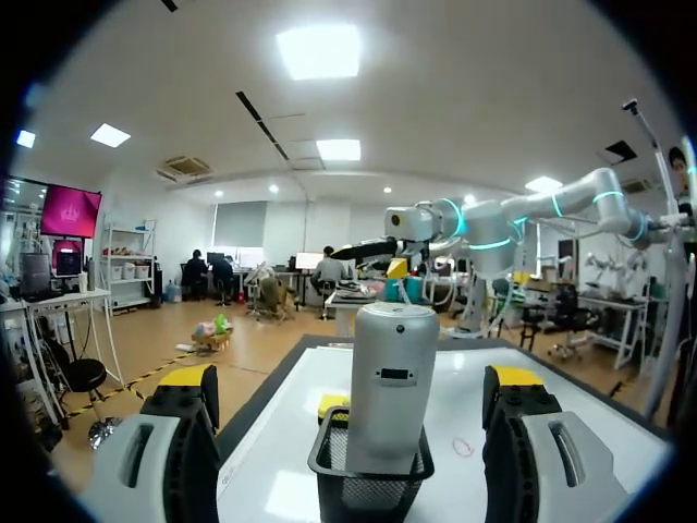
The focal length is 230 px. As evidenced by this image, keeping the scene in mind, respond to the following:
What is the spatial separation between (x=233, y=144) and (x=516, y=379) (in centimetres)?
356.4

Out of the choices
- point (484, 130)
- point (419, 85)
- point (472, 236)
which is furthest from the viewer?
point (484, 130)

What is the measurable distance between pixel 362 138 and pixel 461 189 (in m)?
2.260

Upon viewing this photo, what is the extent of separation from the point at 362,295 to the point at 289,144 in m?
2.483

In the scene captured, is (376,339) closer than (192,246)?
Yes

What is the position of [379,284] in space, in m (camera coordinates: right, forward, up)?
(0.203, 1.834, -0.119)

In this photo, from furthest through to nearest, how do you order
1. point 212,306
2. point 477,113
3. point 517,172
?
point 212,306 → point 517,172 → point 477,113

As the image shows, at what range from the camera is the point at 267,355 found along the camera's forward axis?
2.180 meters

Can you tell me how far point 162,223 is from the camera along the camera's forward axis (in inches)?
138.86

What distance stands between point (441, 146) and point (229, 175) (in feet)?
12.131

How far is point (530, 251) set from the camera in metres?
3.821

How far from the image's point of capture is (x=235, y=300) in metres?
4.737

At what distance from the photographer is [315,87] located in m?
1.648

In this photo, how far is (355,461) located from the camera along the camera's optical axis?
0.115 meters

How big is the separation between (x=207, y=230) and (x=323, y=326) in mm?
3929

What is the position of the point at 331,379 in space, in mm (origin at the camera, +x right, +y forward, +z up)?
(-43, 408, -211)

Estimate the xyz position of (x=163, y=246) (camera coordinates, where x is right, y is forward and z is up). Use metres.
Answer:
(-4.008, 3.623, 0.492)

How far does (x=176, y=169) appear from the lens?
2.916m

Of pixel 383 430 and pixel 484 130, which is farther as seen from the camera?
pixel 484 130

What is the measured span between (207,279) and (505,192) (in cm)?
669.8

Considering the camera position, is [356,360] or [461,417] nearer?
[356,360]

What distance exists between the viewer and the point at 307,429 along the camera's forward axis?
250mm

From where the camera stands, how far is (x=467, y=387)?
36.6 cm
